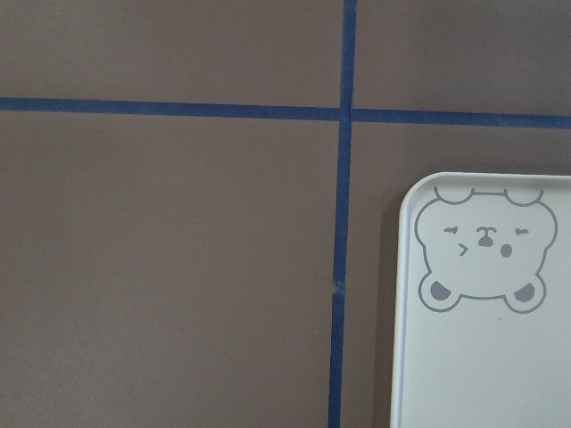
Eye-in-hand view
Could you estimate how far the surface at (467, 317) is from the camera?
32.9 centimeters from the camera.

Camera distance of the surface at (555, 235)?
Roughly 32.7 centimeters.

What's the depth to the surface at (47, 226)?
That's 32.4 centimeters.

What's the length of the vector from the surface at (123, 259) to the surface at (467, 317)?
~27.6 centimeters

